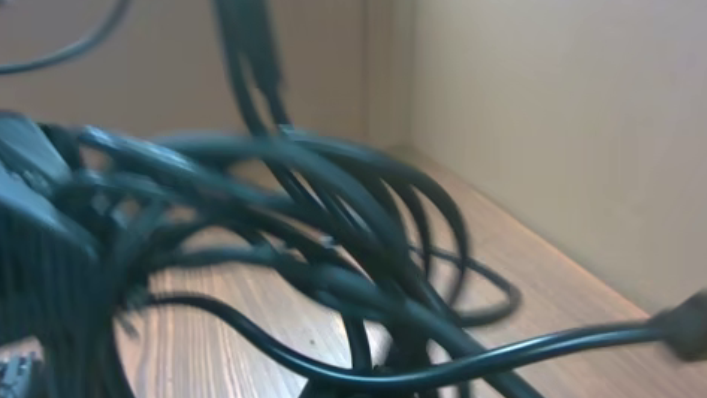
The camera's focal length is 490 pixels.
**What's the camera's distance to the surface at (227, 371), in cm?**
57.2 cm

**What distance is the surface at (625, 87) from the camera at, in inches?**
24.0 in

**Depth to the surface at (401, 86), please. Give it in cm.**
107.5 cm

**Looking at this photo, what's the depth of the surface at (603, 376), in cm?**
54.5 cm

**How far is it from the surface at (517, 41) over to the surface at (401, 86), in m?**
0.347 m

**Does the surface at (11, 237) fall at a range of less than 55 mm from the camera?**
no

